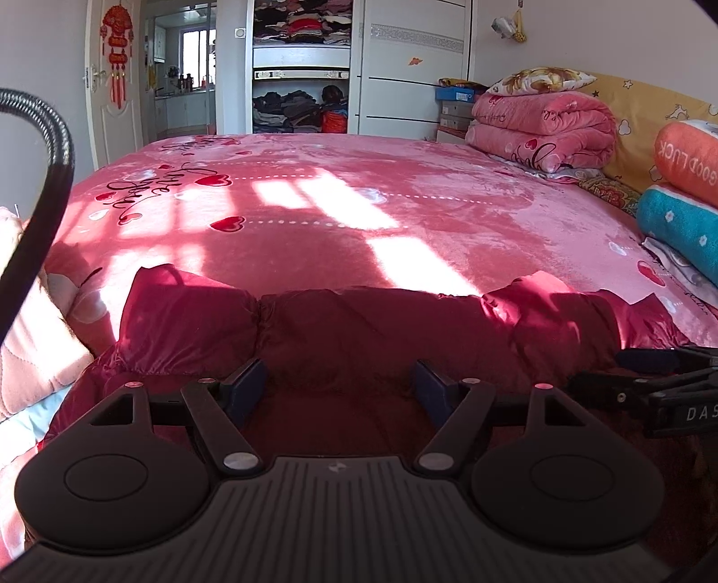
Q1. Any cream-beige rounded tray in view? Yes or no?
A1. no

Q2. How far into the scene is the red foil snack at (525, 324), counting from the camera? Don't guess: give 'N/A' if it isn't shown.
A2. N/A

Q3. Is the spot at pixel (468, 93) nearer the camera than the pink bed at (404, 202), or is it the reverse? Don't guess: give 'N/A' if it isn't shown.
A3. the pink bed at (404, 202)

